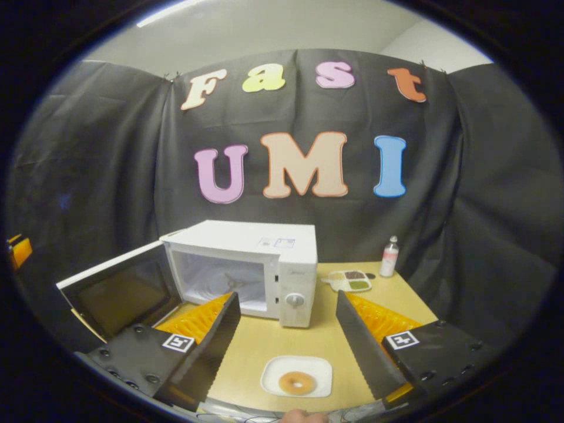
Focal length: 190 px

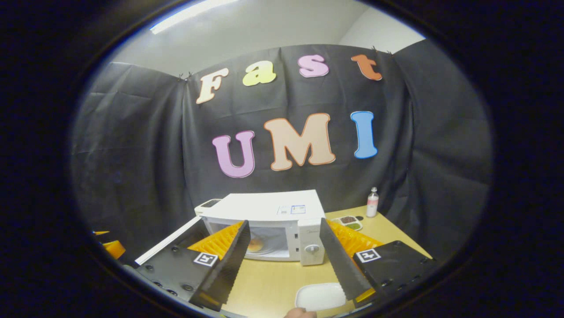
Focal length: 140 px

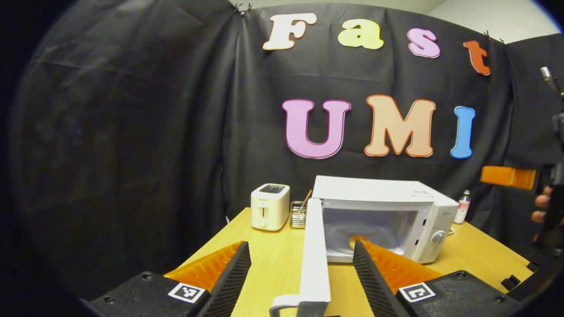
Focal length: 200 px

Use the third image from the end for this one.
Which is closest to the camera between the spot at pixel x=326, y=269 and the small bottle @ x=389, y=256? The small bottle @ x=389, y=256.
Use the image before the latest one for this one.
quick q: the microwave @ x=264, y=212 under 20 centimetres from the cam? Nope.
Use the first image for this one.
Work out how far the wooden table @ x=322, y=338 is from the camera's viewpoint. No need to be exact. Roughly 38 centimetres.
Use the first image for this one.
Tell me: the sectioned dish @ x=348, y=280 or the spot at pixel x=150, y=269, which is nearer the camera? The spot at pixel x=150, y=269.
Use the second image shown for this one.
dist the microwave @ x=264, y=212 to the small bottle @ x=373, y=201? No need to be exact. Roughly 57 centimetres.
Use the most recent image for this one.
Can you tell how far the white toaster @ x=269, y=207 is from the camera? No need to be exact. Roughly 69 centimetres.
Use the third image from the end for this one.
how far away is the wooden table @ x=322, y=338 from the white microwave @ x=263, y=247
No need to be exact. Roughly 32 centimetres.
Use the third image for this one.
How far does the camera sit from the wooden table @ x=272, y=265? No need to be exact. Roughly 50 centimetres.
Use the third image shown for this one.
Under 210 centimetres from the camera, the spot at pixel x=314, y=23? Yep.
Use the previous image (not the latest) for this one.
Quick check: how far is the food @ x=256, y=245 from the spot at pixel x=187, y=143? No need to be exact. Roughly 88 centimetres.
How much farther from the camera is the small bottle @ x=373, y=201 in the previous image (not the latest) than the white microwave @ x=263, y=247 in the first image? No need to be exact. 16 centimetres.
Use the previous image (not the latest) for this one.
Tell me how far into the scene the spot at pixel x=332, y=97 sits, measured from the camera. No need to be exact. Roughly 73 centimetres.
